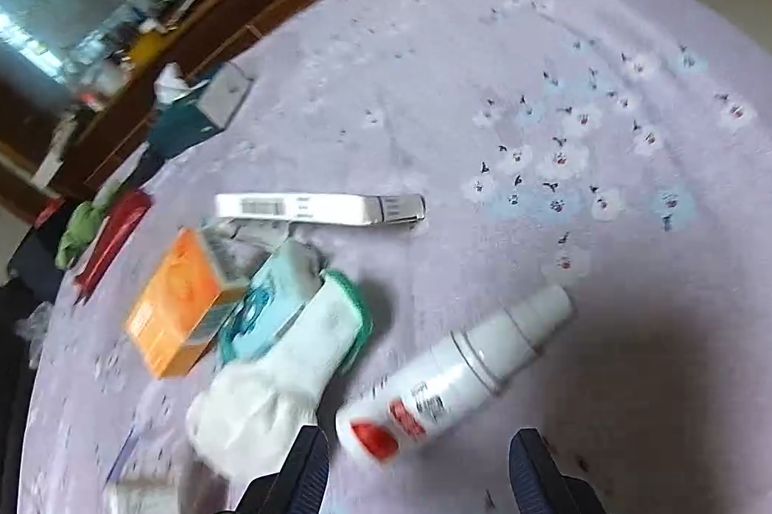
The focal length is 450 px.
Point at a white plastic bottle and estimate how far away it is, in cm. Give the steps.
Pixel: (463, 369)
Edge pixels: (347, 450), (569, 299)
Size in the image = √((569 - 347)² + (450 - 299)²) = 268 px
Real size ≈ 10.0 cm
Distance = focal length · real size / size in the image = 450 · 10.0 / 268 = 16.8 cm
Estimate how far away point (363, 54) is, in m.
0.372
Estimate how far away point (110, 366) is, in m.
0.369
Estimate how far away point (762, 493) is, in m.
0.105
